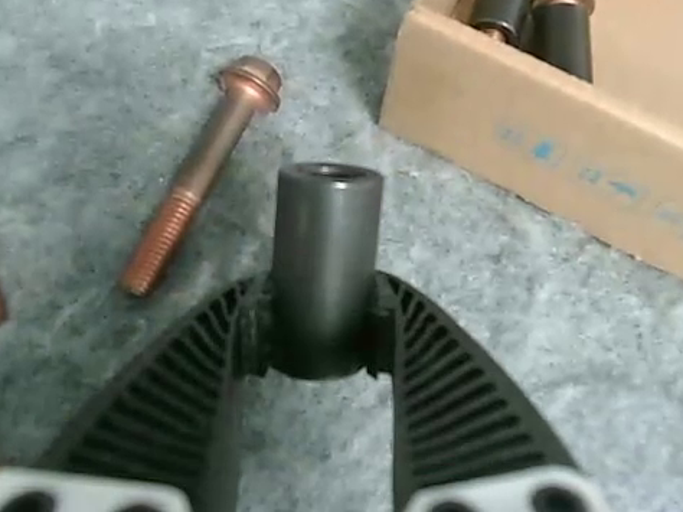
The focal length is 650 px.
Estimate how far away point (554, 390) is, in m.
0.166
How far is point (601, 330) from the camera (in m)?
0.175
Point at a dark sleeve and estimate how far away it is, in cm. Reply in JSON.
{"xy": [326, 247], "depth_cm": 11.6}
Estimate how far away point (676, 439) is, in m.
0.163
